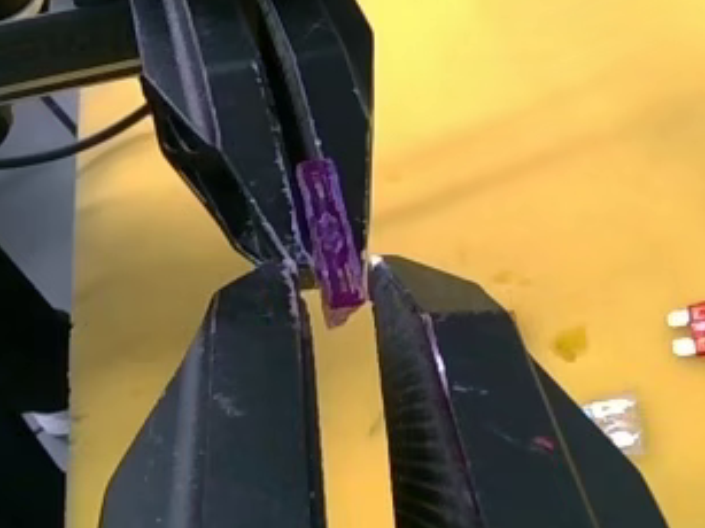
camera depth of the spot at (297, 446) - 6.6 cm.
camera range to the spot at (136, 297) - 36.6 cm.
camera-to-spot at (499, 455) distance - 6.7 cm.
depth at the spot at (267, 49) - 13.2 cm.
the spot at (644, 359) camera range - 27.8 cm.
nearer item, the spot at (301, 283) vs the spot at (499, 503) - The spot at (499, 503).
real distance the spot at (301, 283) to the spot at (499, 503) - 4.6 cm.
